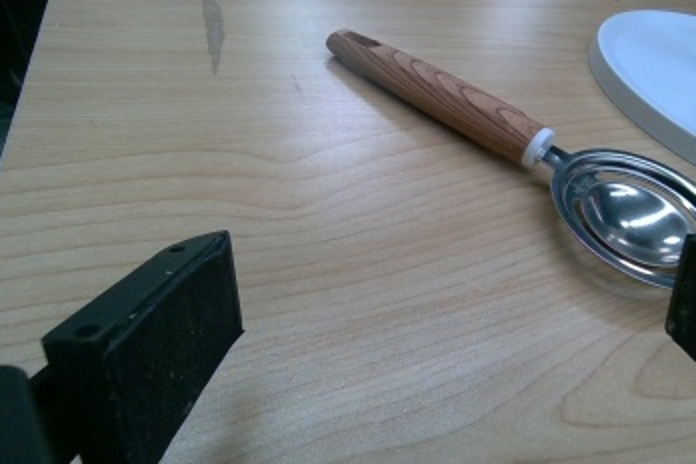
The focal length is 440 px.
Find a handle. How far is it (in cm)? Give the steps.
Pixel: (471, 111)
Opposite edges: (427, 112), (447, 73)
Apparent size = √((447 − 427)² + (112 − 73)²) = 44 px
True size ≈ 1.9 cm
Depth = focal length × true size ÷ apparent size = 440 × 1.9 ÷ 44 = 19.0 cm
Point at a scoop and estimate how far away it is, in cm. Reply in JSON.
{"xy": [631, 205], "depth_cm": 16.6}
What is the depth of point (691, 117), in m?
0.22
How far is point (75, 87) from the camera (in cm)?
17.3
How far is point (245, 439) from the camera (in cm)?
10.2
